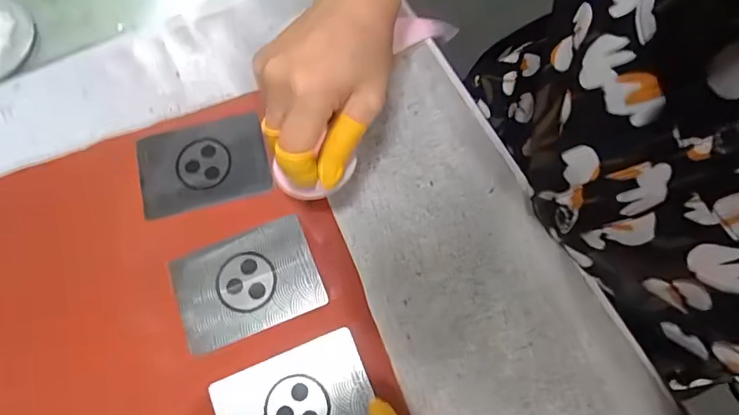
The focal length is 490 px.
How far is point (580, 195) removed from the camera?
0.747 feet

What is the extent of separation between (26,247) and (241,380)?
7.89 inches

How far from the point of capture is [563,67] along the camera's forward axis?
0.258m

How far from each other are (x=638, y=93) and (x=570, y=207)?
0.058 meters

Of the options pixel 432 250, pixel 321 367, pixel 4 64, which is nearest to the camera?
pixel 321 367

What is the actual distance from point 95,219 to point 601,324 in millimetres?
359

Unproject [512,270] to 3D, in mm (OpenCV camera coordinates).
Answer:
(91, 40, 317)

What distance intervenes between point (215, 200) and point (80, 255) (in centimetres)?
13.1

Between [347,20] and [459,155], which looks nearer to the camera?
[347,20]

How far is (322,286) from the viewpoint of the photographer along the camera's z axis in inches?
11.87

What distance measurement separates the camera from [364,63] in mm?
252

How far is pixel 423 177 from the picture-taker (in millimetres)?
335

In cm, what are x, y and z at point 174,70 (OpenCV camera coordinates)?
(-14.8, -10.5, 36.2)

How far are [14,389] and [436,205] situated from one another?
1.038ft

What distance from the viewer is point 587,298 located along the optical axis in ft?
1.016

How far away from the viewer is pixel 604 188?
0.218m

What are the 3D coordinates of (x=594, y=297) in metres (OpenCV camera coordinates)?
(0.139, 0.055, 0.309)

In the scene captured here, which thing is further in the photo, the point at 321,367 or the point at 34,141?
the point at 34,141

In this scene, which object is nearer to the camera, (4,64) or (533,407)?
(533,407)

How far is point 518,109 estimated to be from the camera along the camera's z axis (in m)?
0.429

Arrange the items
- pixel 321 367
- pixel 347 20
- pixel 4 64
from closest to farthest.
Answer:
pixel 347 20
pixel 321 367
pixel 4 64

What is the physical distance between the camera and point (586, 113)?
221mm

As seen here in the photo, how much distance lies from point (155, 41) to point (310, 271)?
223 millimetres
